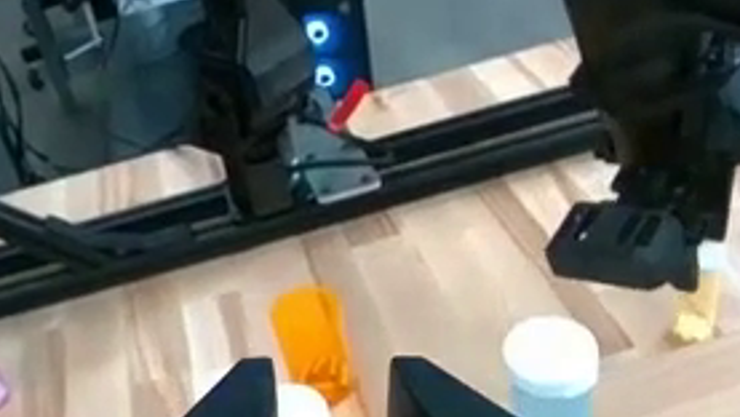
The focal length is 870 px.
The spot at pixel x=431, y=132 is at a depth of 73.2 centimeters.
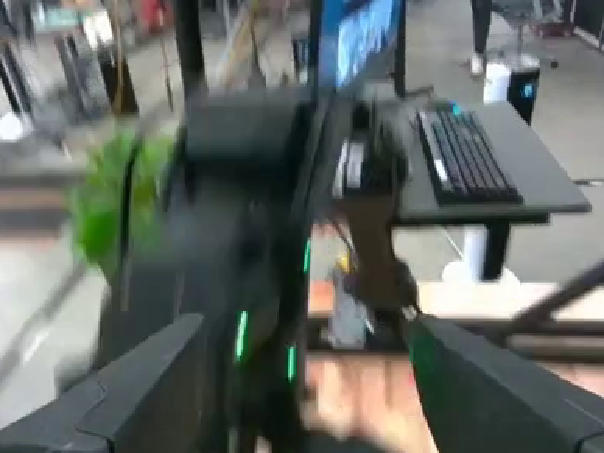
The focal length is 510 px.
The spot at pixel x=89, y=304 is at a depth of 233.7 centimeters.
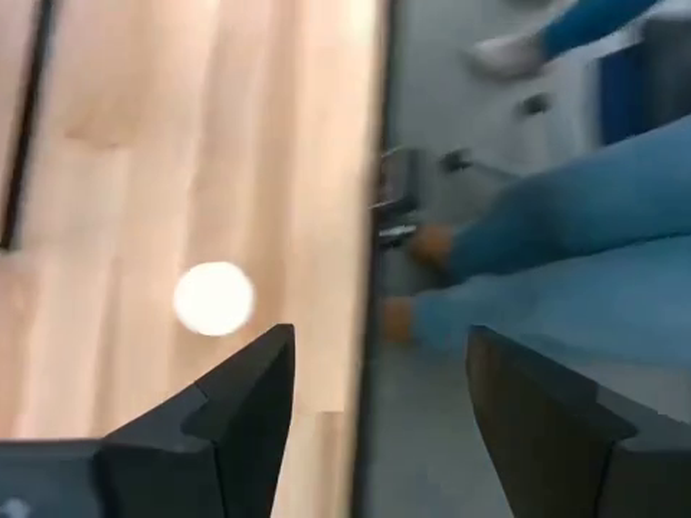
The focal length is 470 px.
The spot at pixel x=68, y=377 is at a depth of 30.8 centimeters.
